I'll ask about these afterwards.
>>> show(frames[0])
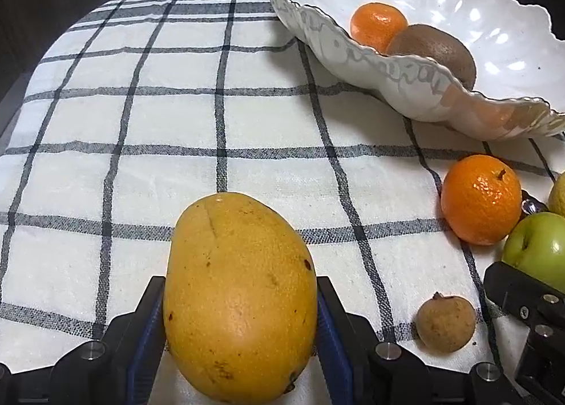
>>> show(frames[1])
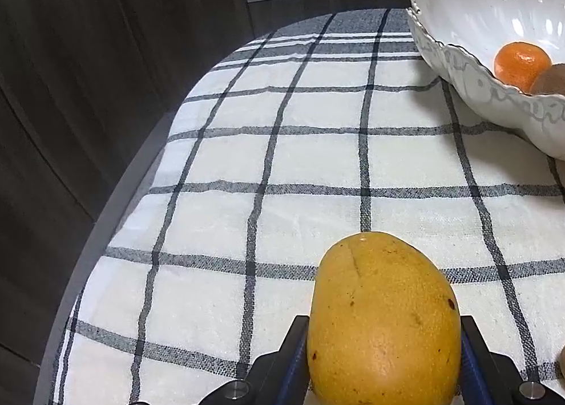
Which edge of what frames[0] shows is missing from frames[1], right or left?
right
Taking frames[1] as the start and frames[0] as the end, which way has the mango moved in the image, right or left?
left
